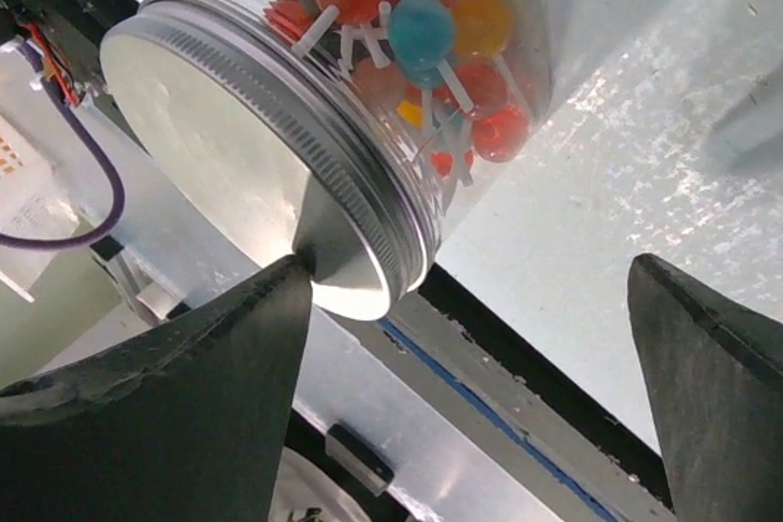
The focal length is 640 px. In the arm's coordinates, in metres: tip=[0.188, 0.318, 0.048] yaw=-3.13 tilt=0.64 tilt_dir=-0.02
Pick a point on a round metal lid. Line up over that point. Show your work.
Round metal lid: pixel (260, 150)
Where the gripper would land: (561, 160)
Offset right in the image ≈ -0.026 m
Offset up in the image ≈ 0.043 m
Image right, in the arm's axes = (cos(yaw), sin(yaw)) = (cos(-3.13), sin(-3.13)) = (-1.000, -0.012)
Image up, in the arm's axes = (-sin(yaw), cos(yaw)) = (0.012, -1.000)
Move = offset right · image right + offset up · image up = -0.026 · (-1.000, -0.012) + 0.043 · (0.012, -1.000) = (0.027, -0.043) m
Target = tip + move = (0.188, 0.318) + (0.027, -0.043) = (0.215, 0.275) m
Length of the move = √(0.027² + (-0.043)²) = 0.051 m
Lined up to begin with (within 0.02 m)? 0.051 ≥ 0.02, so no
